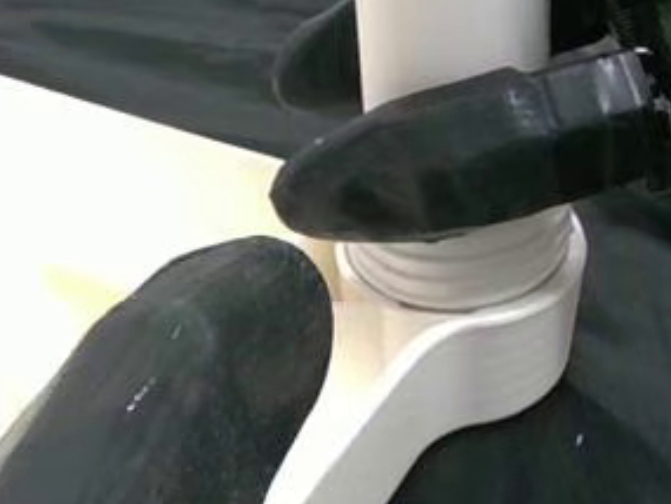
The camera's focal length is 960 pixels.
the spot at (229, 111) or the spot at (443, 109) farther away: the spot at (229, 111)
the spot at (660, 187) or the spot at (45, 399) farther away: the spot at (660, 187)
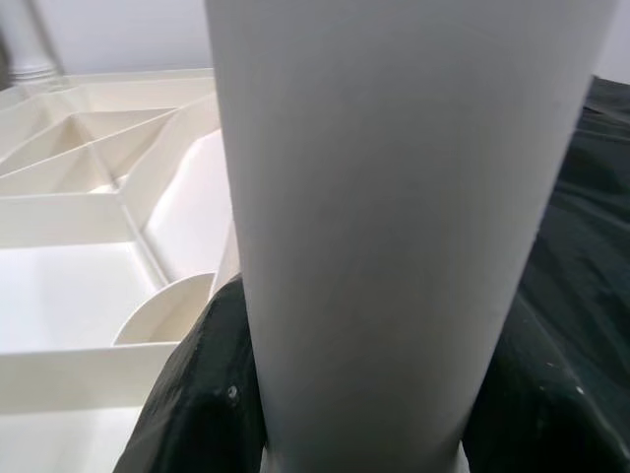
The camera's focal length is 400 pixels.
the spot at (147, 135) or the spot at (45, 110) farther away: the spot at (45, 110)
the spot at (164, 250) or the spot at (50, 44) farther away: the spot at (50, 44)
